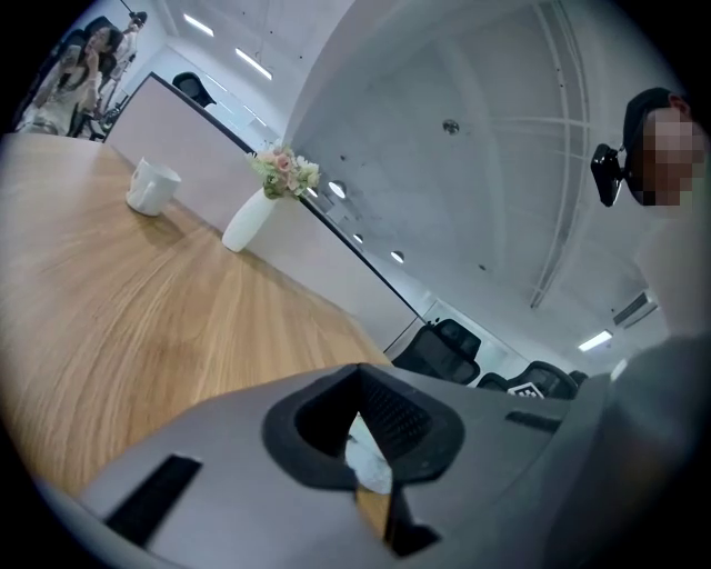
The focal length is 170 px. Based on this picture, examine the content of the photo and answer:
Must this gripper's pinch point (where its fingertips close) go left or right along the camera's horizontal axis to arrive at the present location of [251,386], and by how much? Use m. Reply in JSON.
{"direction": "left", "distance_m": 0.129}

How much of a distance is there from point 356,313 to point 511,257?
3.917 metres

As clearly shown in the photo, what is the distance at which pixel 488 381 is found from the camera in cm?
58.6

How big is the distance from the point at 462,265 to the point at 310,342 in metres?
4.988

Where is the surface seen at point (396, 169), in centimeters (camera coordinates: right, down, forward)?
(86.3, -251.9, 327.5)

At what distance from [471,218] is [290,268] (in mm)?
3731

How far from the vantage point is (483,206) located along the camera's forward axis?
2506 millimetres

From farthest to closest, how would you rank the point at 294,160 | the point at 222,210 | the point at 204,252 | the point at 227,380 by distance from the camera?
the point at 222,210 > the point at 294,160 > the point at 204,252 > the point at 227,380

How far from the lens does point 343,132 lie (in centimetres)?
313.2

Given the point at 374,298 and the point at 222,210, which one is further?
the point at 374,298

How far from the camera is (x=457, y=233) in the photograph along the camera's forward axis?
3.601 metres

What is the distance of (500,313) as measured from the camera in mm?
3858

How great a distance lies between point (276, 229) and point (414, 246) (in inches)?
211.66

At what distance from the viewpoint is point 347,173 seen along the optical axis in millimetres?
4479

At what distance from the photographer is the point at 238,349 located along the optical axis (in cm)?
18.3

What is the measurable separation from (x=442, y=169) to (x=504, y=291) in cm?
340.6

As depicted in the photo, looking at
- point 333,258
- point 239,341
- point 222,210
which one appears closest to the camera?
point 239,341

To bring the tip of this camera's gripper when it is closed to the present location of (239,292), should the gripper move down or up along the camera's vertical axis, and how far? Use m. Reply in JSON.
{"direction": "up", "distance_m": 0.032}

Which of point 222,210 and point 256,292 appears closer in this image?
point 256,292

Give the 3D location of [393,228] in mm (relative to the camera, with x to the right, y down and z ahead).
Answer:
(1209, -1785, 5336)

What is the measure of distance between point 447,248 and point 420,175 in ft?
7.120

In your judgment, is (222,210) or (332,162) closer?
(222,210)

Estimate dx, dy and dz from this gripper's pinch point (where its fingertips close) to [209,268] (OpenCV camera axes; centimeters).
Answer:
(-29.1, -8.0, 14.8)

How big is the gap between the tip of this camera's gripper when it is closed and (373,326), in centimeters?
91.4

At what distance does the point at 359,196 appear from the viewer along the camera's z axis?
5.074 metres

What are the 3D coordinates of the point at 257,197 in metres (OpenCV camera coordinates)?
(-0.263, -0.223, 0.373)

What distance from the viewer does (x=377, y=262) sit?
6.921 metres
